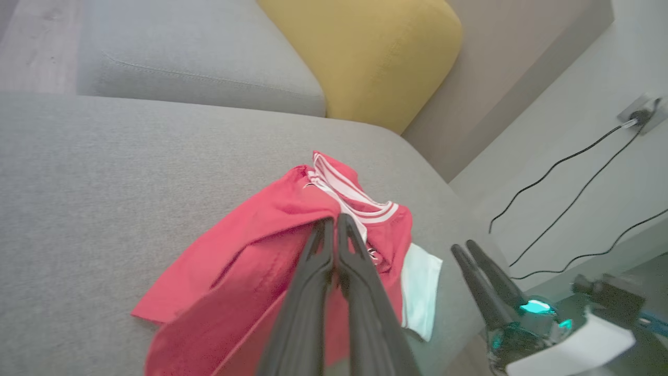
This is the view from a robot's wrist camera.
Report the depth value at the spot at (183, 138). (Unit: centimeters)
36.1 cm
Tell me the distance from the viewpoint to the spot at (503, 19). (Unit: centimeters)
72.2 cm
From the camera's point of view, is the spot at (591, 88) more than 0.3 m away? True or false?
True
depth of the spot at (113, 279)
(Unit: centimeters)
20.9 cm
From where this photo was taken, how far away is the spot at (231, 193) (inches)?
12.8 in
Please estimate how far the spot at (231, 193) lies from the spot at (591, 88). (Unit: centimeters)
105.1 cm
